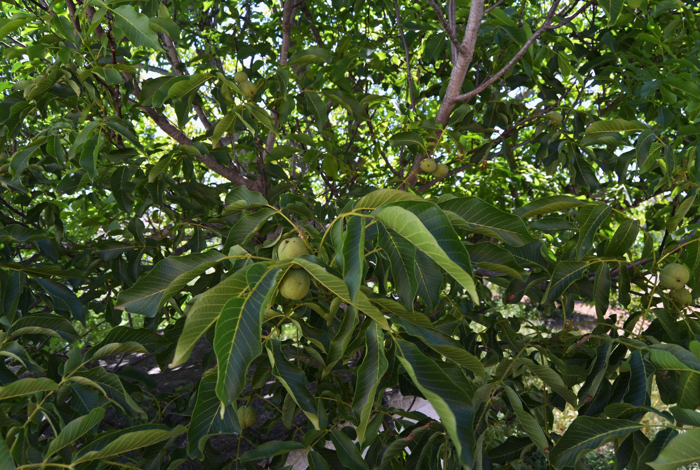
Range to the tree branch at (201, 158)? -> 54.7 inches
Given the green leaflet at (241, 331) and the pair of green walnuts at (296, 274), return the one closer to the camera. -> the green leaflet
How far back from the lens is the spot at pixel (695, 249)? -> 33.2 inches
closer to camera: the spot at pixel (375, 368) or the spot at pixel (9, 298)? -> the spot at pixel (375, 368)
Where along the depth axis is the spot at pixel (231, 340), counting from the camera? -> 20.9 inches
